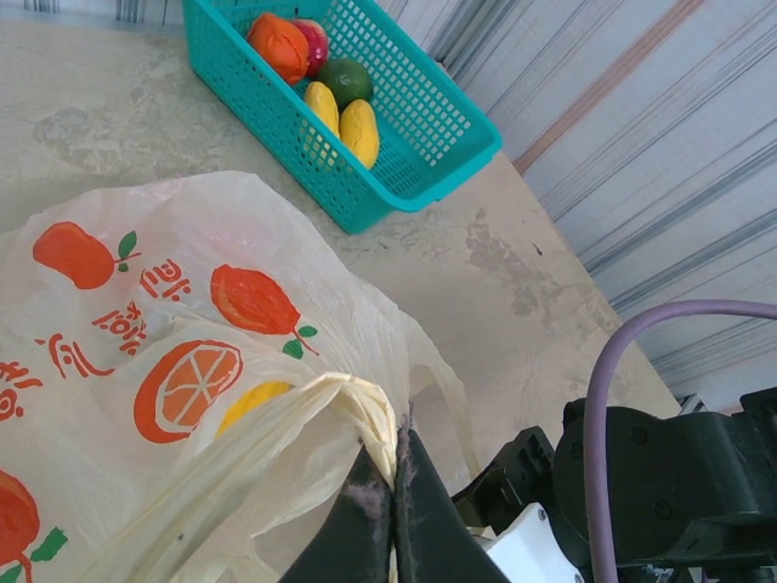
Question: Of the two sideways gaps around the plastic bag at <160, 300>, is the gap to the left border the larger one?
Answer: No

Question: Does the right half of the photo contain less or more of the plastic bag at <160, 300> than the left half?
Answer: Less

